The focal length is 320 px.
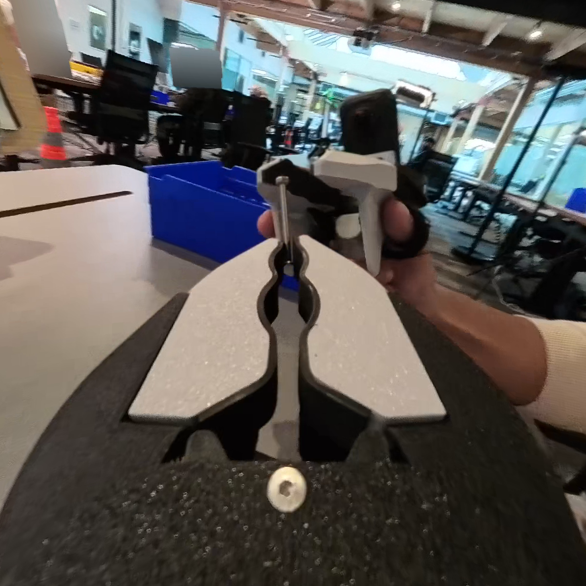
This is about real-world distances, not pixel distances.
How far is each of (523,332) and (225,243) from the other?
0.360 m

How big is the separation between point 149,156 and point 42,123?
4019 millimetres

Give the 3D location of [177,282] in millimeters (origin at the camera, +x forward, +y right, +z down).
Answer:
(392, -141, -17)

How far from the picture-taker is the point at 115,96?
2.426 meters

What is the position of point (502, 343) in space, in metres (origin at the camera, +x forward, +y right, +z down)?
(0.317, 0.200, 0.045)

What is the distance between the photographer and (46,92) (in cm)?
372.3

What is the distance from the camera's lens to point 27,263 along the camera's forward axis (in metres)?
0.350

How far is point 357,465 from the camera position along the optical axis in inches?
2.18

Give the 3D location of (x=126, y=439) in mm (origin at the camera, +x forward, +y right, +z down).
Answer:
(62, -31, 26)

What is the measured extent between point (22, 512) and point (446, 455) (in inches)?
2.73

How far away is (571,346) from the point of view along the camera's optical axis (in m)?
0.323

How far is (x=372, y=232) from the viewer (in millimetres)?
162

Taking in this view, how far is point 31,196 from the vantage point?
49.7 centimetres

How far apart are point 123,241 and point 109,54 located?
259.3cm

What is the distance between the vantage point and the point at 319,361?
0.076 metres

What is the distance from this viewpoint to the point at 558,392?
320 mm
